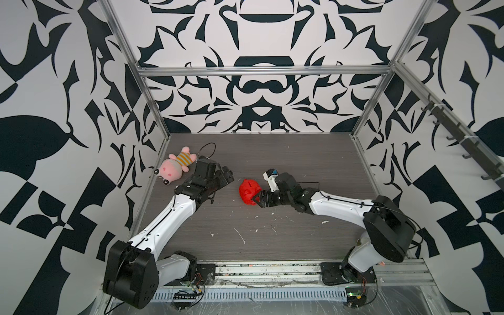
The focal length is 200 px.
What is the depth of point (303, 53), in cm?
91.0
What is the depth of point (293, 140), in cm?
124.1
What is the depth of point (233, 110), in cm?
114.7
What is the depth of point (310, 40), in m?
0.859
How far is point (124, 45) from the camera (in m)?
0.840
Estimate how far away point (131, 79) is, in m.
0.944
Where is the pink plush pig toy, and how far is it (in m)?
(170, 169), 0.968 m
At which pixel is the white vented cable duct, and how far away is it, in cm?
(210, 294), 71.6 cm
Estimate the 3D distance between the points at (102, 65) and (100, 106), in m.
0.153
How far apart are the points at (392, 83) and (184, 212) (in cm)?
109.1
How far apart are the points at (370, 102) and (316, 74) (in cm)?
35.5
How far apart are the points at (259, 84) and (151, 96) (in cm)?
57.1
